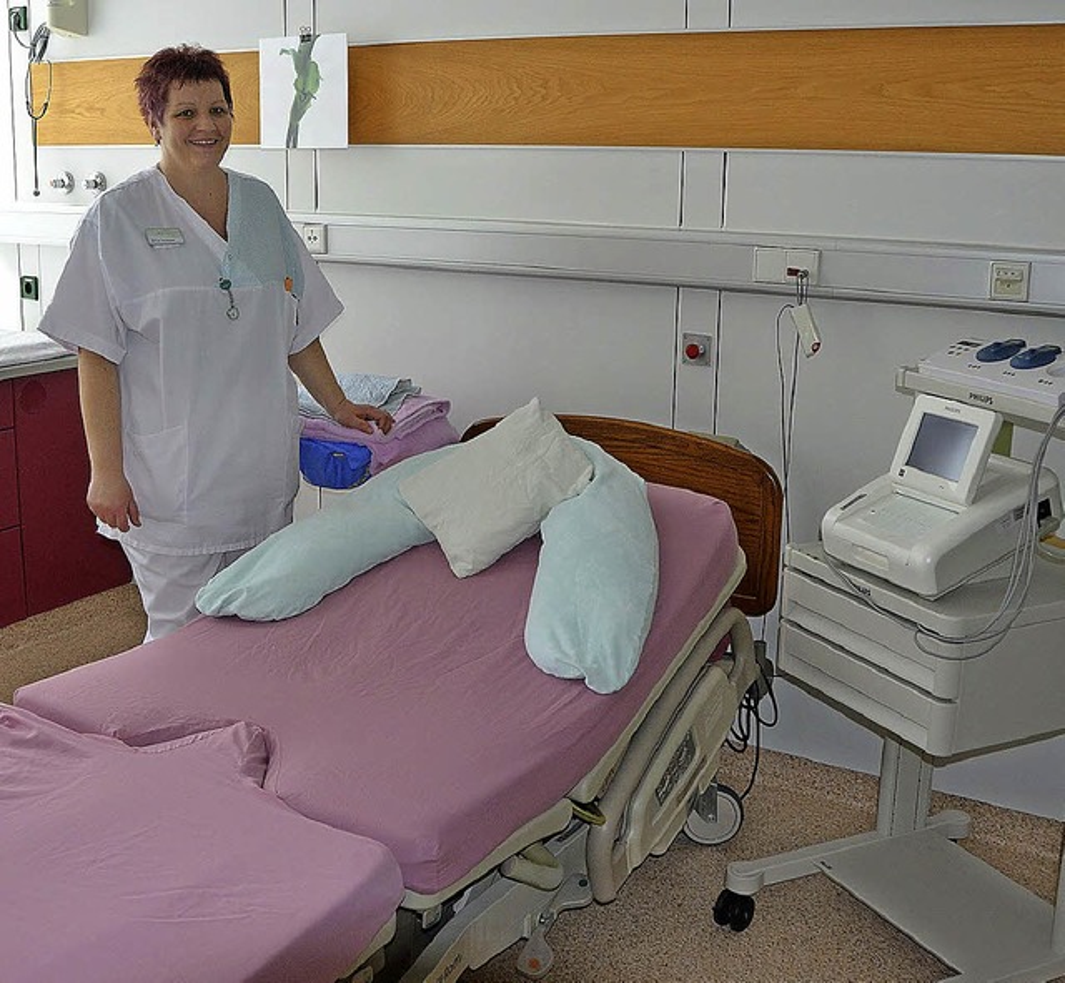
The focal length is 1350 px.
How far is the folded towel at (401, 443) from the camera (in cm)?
312.1
